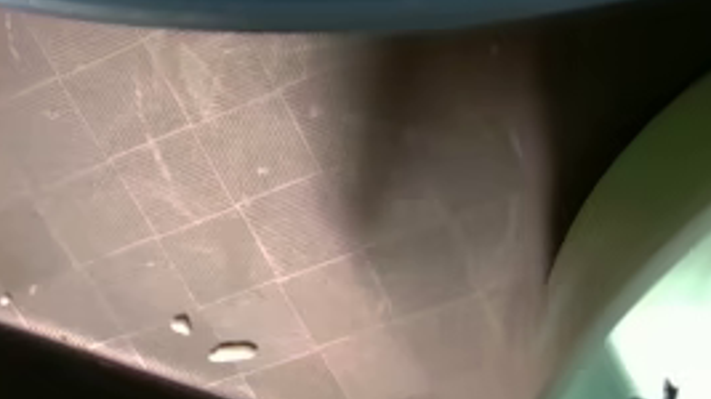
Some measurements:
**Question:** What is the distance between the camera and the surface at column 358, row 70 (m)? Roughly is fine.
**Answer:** 0.11 m.

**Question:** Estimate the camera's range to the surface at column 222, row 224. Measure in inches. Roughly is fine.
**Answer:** 5 in.

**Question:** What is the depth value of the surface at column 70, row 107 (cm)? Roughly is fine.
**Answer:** 12 cm.

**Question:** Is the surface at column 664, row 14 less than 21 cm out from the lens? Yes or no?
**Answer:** Yes.

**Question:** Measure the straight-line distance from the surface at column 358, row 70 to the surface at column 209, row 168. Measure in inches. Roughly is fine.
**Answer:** 1 in.

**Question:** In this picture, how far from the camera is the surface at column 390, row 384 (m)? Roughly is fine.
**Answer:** 0.13 m.

